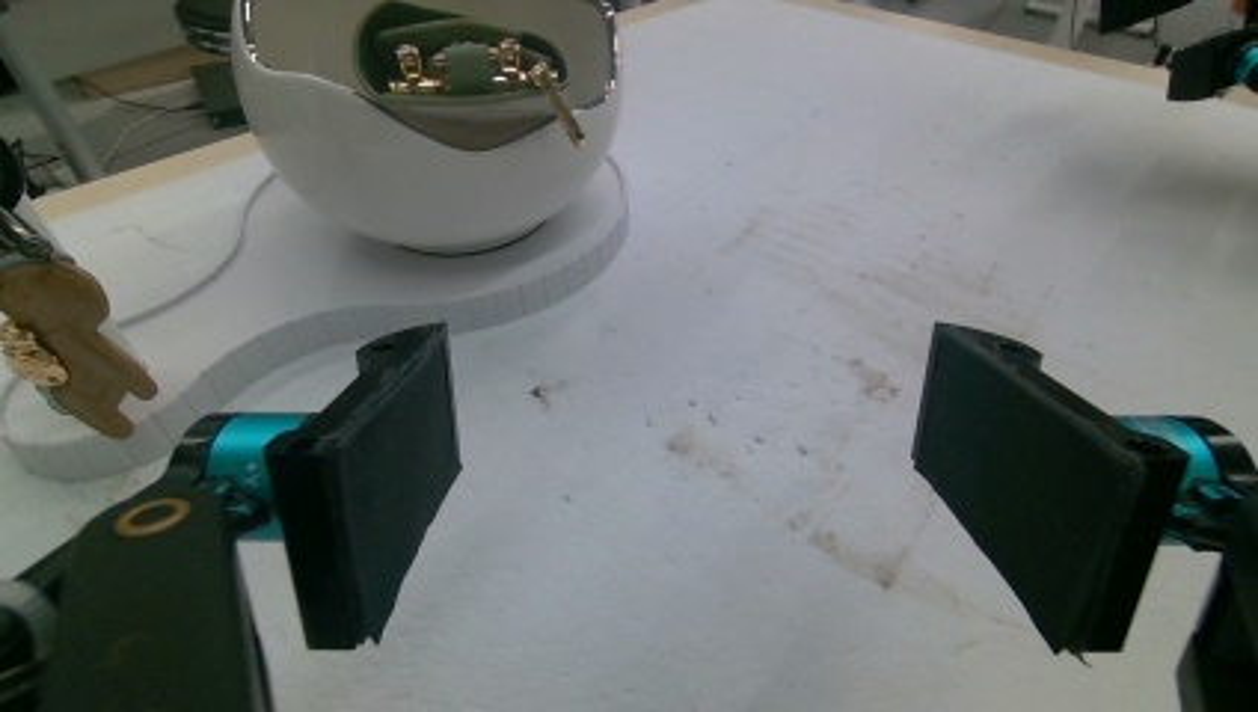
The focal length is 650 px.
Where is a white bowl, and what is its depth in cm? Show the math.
Pixel: (437, 185)
Edges: (250, 126), (612, 126)
Apparent size = 612 - 250 = 362 px
True size: about 12.0 cm
Depth = focal length * true size / apparent size = 650 * 12.0 / 362 = 21.5 cm
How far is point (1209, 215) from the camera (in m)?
0.325
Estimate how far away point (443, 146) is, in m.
0.195
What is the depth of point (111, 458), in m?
0.188
